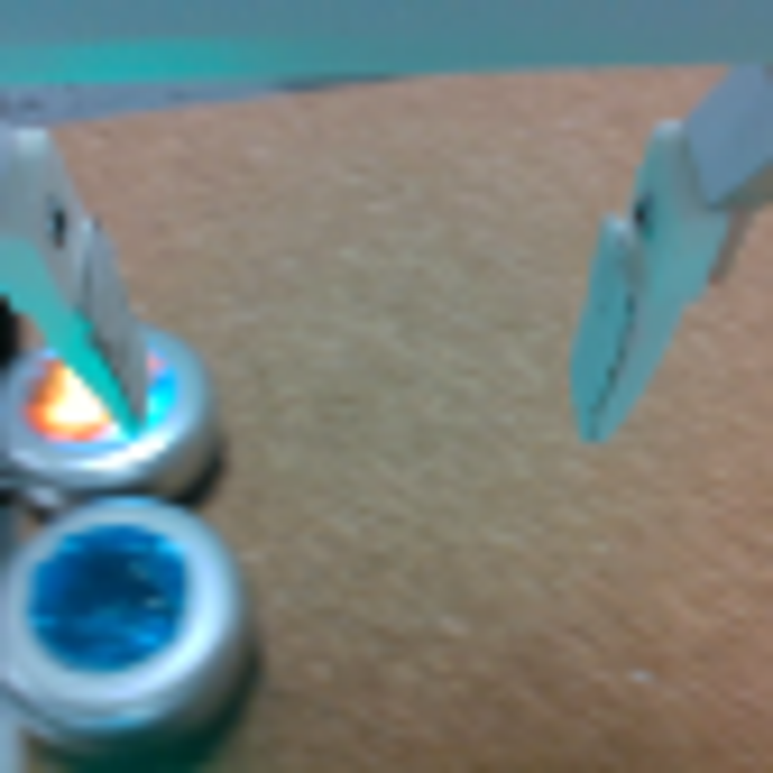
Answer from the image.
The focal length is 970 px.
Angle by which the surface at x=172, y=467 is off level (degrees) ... 72
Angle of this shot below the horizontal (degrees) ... 50
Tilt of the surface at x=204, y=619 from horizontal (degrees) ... 13
